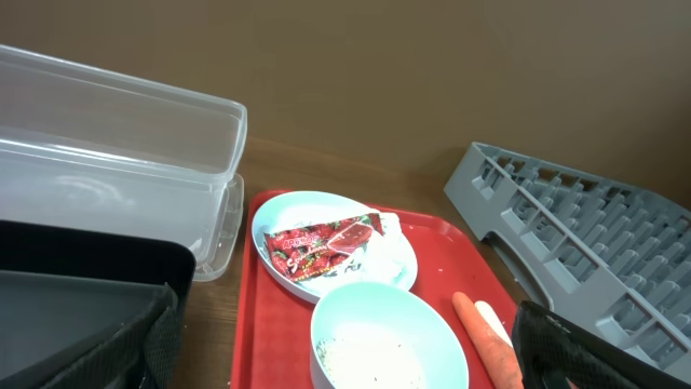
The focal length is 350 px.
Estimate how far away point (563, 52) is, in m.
0.565
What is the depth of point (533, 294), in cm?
43.3
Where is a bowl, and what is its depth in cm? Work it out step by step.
Position in the image: (368, 311)
Endpoints: (311, 335), (455, 335)
Span in pixels = 455 - 311 = 144 px
Actual span: about 11.4 cm
Distance from the camera = focal length * actual span / span in pixels = 350 * 11.4 / 144 = 27.7 cm
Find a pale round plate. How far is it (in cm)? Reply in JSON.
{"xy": [296, 210], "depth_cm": 41.8}
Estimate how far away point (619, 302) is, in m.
0.332
